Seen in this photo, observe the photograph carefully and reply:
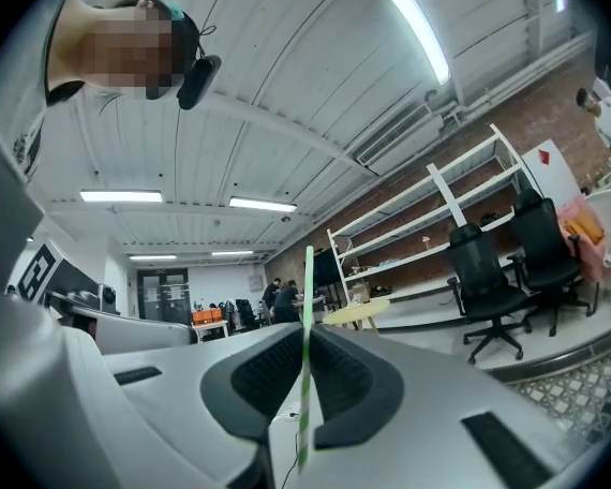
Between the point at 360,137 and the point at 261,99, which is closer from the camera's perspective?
the point at 261,99

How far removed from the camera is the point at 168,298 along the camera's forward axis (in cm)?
386.9

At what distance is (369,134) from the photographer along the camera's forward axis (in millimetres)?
1974

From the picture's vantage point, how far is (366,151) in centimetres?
204.6

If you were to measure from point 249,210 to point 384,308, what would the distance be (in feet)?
9.70

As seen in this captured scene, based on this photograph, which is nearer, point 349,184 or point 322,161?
point 322,161

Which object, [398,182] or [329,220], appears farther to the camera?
[329,220]

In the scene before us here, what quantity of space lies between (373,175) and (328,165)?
912 millimetres

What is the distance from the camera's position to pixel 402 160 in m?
2.21

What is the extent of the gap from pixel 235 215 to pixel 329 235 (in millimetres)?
1831

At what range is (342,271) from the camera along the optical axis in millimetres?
2686

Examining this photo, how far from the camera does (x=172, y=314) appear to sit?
3767 millimetres

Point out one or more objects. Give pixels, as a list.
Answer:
- straw (307, 355)

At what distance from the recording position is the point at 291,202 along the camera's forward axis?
331.1 centimetres

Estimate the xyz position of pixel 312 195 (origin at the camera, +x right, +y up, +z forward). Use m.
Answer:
(0.142, 1.017, 3.291)

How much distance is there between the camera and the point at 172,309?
3.83 metres

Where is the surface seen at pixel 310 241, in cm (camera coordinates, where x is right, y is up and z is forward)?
(12.5, 6.9, 421.4)

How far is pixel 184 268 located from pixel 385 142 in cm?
587.9
